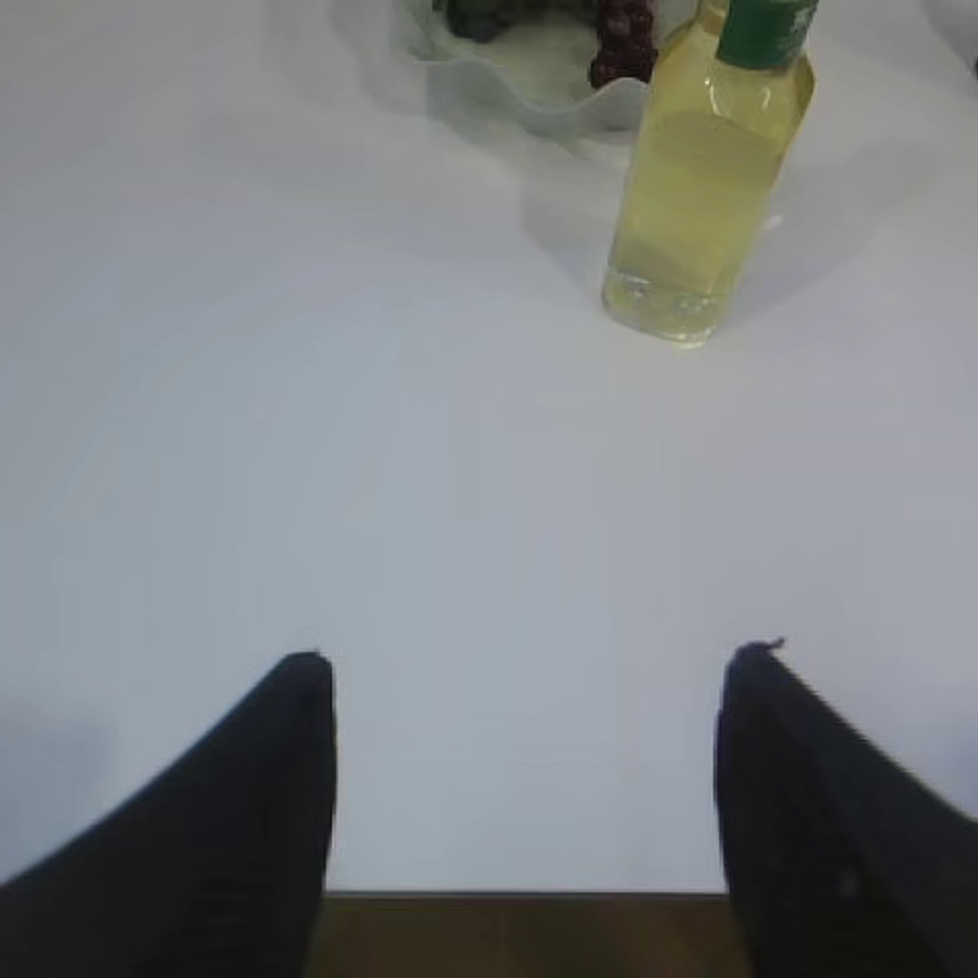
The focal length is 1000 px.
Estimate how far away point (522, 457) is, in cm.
43.1
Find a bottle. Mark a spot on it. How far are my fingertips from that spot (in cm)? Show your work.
Where the fingertips would meet: pixel (528, 720), depth ≈ 12.0 cm
Bottle: pixel (734, 72), depth ≈ 36.1 cm
Forward = object depth − fingertip depth = 36.1 − 12.0 = 24.1 cm
Right of the fingertips ≈ 7.8 cm
Down from the fingertips ≈ -16.9 cm
Straight-line distance = √(forward² + right² + down²) = √(24.1² + 7.8² + (-16.9)²) = 30.5 cm
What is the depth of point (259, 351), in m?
0.448
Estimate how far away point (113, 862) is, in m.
0.075
